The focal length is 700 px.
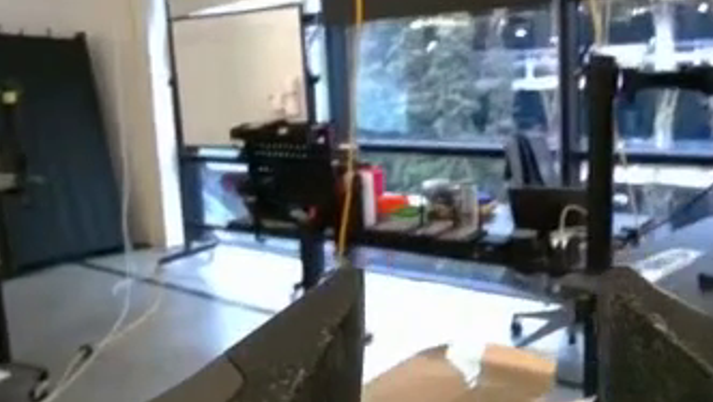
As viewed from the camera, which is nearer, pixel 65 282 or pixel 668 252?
pixel 668 252

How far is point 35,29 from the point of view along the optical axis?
4.535 m

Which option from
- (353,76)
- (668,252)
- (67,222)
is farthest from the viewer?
(67,222)

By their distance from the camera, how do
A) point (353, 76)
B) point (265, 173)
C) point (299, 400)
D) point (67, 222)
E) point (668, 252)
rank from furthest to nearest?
1. point (67, 222)
2. point (353, 76)
3. point (265, 173)
4. point (668, 252)
5. point (299, 400)

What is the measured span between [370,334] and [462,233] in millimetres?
1238

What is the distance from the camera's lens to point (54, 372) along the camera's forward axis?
10.820ft

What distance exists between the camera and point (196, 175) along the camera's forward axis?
4.683m

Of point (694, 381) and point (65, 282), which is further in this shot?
point (65, 282)

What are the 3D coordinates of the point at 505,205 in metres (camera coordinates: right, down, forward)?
(0.563, 0.015, 2.576)

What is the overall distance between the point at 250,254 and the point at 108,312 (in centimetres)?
109.5

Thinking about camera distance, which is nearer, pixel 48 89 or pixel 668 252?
pixel 668 252

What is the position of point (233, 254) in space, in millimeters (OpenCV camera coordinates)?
(-834, 364, 4871)

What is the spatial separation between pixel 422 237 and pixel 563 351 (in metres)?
1.075

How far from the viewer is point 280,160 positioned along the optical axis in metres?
2.504

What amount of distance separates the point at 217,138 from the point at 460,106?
5.312ft

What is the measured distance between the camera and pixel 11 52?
4.413m

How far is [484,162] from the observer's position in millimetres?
3632

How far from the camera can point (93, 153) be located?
15.698ft

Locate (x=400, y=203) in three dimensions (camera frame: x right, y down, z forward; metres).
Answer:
(0.176, 0.007, 2.691)

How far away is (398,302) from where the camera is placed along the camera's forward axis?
3.698 m

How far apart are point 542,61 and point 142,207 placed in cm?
287.0

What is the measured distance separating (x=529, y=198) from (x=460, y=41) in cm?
158.5

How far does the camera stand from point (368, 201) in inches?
99.33
